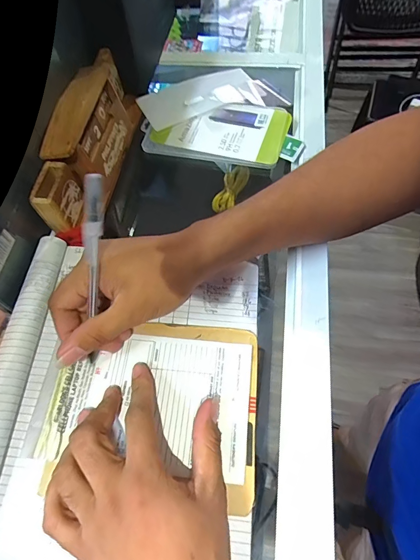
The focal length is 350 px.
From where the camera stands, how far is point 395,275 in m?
1.504

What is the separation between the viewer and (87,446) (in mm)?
227

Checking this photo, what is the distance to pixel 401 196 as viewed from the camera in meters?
0.309

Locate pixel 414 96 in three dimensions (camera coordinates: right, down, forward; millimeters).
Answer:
(819, -732, 1413)

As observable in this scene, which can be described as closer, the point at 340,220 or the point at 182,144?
the point at 340,220

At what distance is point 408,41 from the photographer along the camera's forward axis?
1785mm

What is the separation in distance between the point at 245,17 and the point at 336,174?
89.0cm

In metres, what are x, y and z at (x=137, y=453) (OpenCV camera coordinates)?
(-0.048, 0.113, 0.230)

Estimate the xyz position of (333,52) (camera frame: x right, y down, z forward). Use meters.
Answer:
(0.692, -1.273, 1.976)

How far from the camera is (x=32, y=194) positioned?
0.323m

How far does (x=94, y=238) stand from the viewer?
0.238 meters

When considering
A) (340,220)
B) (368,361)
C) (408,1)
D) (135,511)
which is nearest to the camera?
(135,511)

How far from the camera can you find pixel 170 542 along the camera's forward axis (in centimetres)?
20.6

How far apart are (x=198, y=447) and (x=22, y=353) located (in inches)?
6.39

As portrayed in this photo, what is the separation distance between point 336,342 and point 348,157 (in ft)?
3.871

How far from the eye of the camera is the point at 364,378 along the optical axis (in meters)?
1.287

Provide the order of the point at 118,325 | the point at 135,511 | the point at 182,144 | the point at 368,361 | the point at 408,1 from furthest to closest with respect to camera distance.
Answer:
the point at 408,1
the point at 368,361
the point at 182,144
the point at 118,325
the point at 135,511

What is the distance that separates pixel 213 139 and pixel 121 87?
0.474 ft

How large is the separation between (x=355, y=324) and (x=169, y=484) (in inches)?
52.31

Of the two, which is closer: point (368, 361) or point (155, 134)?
point (155, 134)

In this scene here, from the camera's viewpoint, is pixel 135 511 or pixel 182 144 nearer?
pixel 135 511

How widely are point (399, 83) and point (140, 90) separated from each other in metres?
1.396

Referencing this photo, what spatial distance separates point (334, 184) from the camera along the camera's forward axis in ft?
0.983
